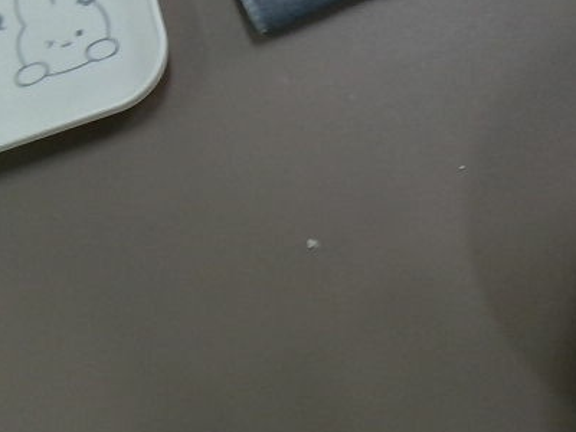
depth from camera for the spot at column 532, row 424 30.0 cm
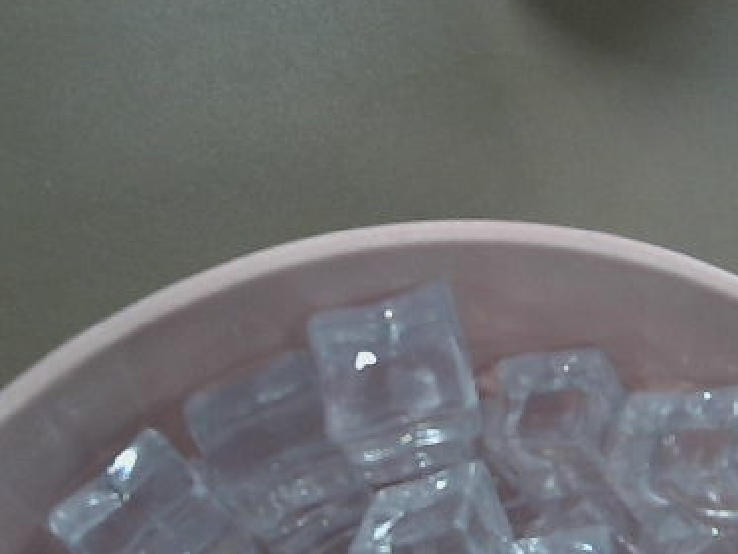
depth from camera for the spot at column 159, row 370 13.7 cm
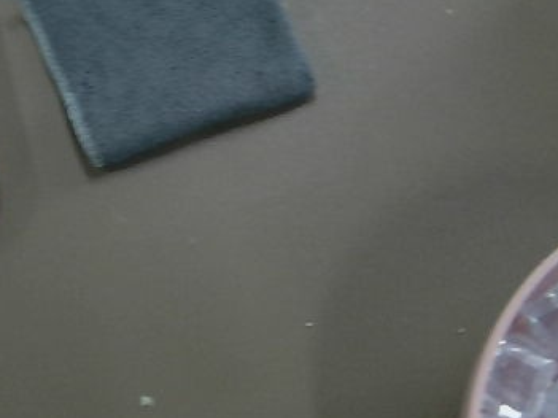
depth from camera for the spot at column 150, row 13 37.7 cm
